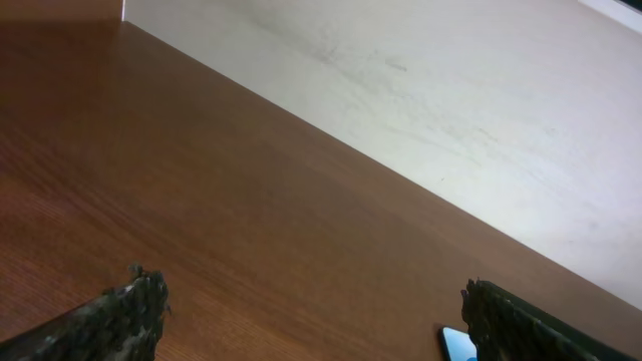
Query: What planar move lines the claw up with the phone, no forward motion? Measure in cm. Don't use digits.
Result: fourteen centimetres right; twenty-three centimetres down
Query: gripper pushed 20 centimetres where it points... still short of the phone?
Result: nope
